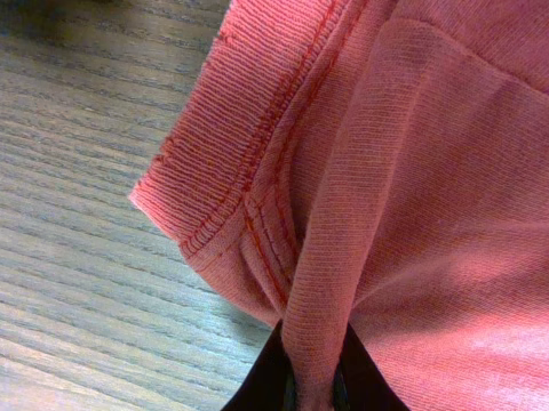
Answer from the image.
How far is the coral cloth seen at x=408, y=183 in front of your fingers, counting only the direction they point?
Measured along the approach axis, the fingertips are short of the coral cloth seen at x=408, y=183 by 0.6 centimeters.

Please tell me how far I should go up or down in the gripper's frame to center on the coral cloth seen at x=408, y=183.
The gripper's vertical error to the coral cloth seen at x=408, y=183, expressed in its own frame, is 4.0 centimeters up.

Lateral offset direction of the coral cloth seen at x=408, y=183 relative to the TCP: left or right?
From the hand's current position, the coral cloth seen at x=408, y=183 is to the right.

